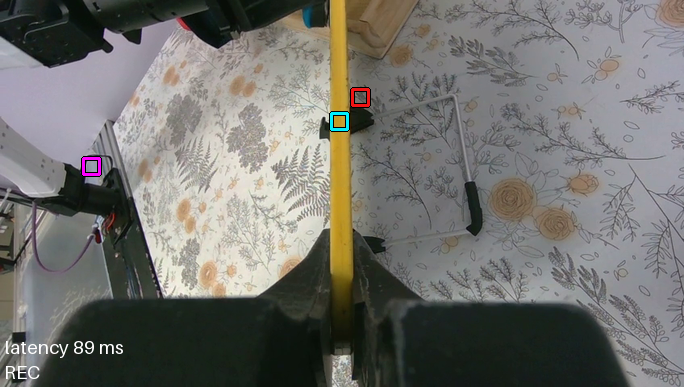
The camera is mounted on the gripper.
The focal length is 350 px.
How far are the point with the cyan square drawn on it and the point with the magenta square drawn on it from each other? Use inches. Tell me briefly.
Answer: Estimated: 40.7 inches.
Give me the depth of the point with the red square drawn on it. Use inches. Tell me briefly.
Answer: Maybe 17.2 inches.
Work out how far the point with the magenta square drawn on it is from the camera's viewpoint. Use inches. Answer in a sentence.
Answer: The camera is 35.5 inches from the point with the magenta square drawn on it.
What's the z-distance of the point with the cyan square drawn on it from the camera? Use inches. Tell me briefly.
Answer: Looks like 4.3 inches.
